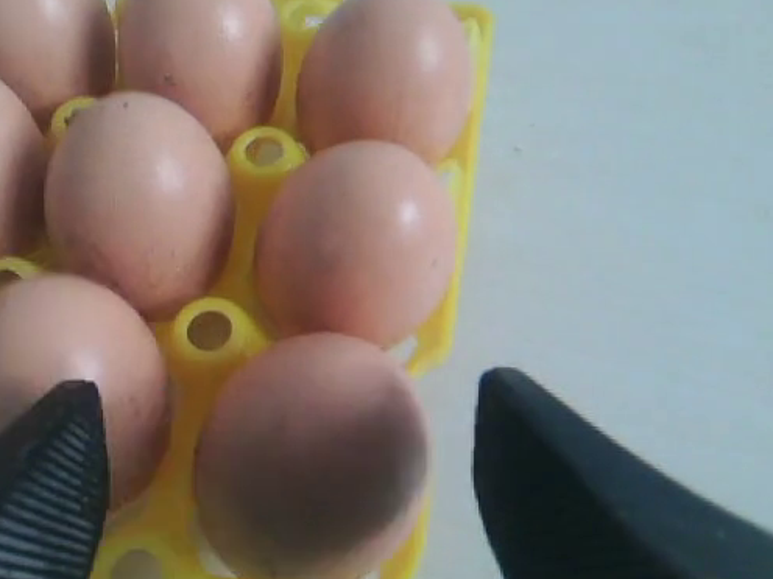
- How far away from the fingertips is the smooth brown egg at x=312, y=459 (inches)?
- 0.3 inches
